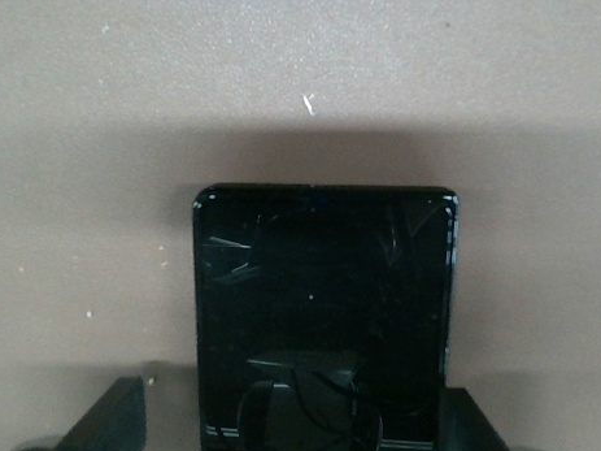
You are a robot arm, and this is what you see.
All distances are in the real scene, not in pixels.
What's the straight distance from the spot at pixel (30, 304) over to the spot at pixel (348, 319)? around 9.8 cm
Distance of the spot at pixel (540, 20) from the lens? around 12.7 cm
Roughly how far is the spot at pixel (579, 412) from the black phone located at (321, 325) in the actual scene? around 8.8 cm
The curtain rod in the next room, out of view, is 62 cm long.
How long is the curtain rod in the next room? 62 cm
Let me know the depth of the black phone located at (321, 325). around 13.7 cm
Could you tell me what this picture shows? A glossy black, phone-like slab with rounded corners lies on a speckled beige-brown surface, with dark gripper fingers at the bottom edge.
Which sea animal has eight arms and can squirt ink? An octopus has eight arms and can squirt ink.
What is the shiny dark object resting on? A beige-brown surface
